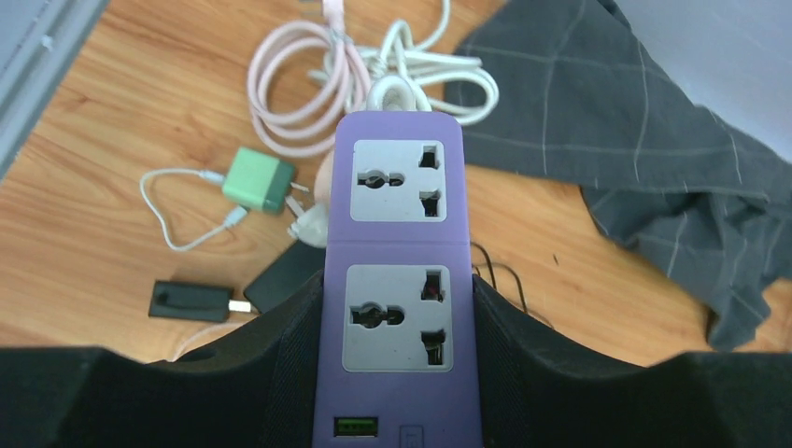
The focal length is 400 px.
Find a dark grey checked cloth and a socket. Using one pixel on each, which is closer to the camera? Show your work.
Dark grey checked cloth: pixel (595, 125), depth ≈ 40.6 cm
Socket: pixel (397, 165), depth ≈ 14.3 cm
Compare the depths: 14.3 < 40.6
Closer: socket
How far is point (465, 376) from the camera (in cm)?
11.9
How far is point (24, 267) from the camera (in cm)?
28.1
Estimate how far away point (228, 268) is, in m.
0.32
